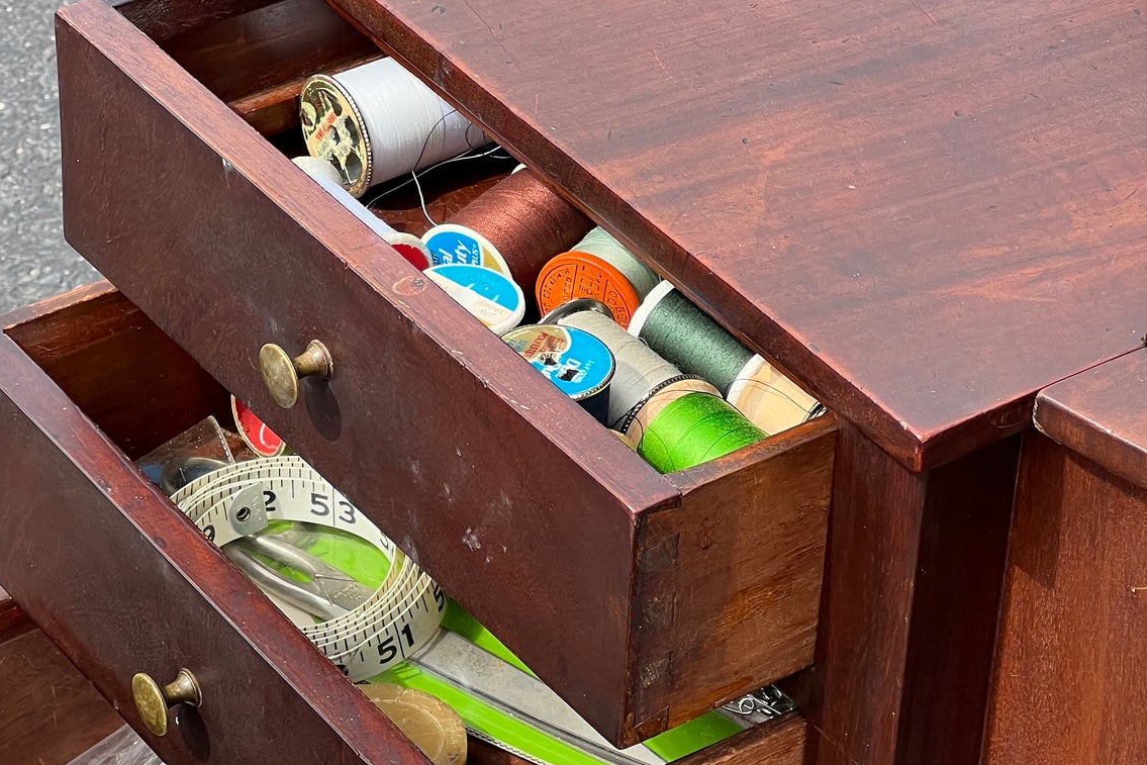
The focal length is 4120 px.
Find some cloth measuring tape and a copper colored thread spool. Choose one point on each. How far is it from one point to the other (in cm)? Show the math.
Cloth measuring tape: pixel (322, 506), depth ≈ 135.2 cm
Copper colored thread spool: pixel (524, 224), depth ≈ 129.8 cm
Offset in the image plane ≈ 10.9 cm
Depth offset = 135.2 - 129.8 = 5.4 cm
Distance = sqrt(offset in the image plane^2 + depth offset^2) = sqrt(10.9^2 + 5.4^2) = 12.2 cm
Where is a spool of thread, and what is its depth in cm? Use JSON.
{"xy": [722, 361], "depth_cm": 123.0}
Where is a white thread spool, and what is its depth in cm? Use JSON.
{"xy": [382, 125], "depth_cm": 127.6}
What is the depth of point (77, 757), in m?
1.442
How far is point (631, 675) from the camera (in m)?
1.091
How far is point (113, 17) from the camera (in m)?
1.215
